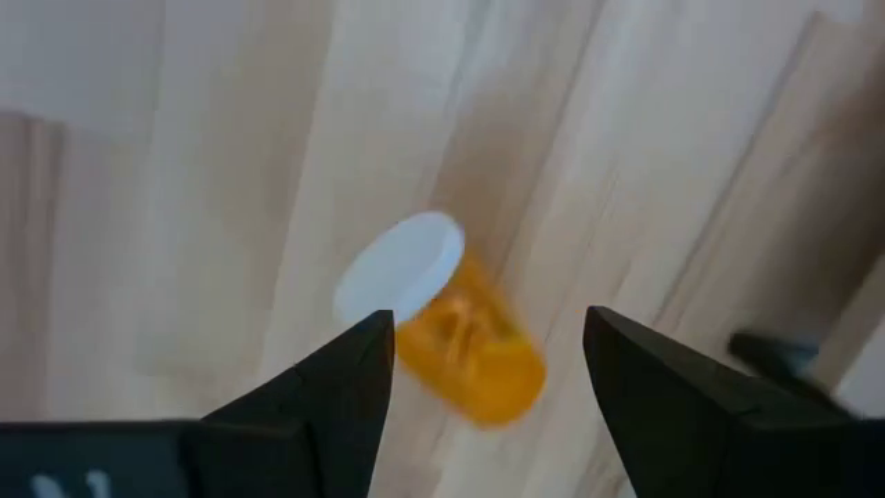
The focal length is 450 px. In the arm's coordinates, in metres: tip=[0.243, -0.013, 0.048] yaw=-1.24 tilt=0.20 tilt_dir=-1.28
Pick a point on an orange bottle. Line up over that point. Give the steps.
Orange bottle: at (462, 339)
Where the gripper would land: (458, 269)
Offset right in the image: about -0.001 m
Offset up in the image: about -0.019 m
Image right, in the arm's axes = (cos(yaw), sin(yaw)) = (cos(-1.24), sin(-1.24)) = (0.325, -0.946)
Image up, in the arm's axes = (-sin(yaw), cos(yaw)) = (0.946, 0.325)
Move = offset right * image right + offset up * image up = -0.001 * (0.325, -0.946) + (-0.019) * (0.946, 0.325) = (-0.018, -0.005) m
Goal = tip + move = (0.243, -0.013) + (-0.018, -0.005) = (0.225, -0.018) m
Length of the move = sqrt((-0.018)^2 + (-0.005)^2) = 0.019 m
Lined up before moving (within 0.02 m)? 0.019 < 0.02, so yes
